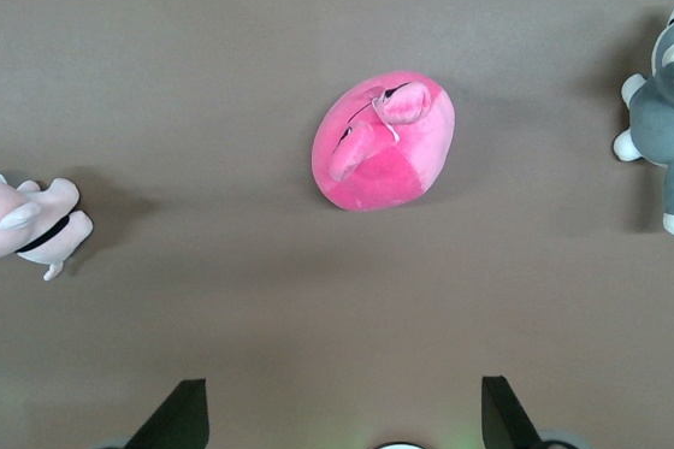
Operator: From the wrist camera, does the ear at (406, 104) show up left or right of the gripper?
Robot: right
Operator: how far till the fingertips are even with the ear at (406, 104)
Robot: approximately 11.9 in
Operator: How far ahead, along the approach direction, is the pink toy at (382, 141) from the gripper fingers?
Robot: approximately 13.1 in
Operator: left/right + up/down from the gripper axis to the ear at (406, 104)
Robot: right by 1.7 in and up by 5.2 in
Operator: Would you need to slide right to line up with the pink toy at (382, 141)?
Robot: yes
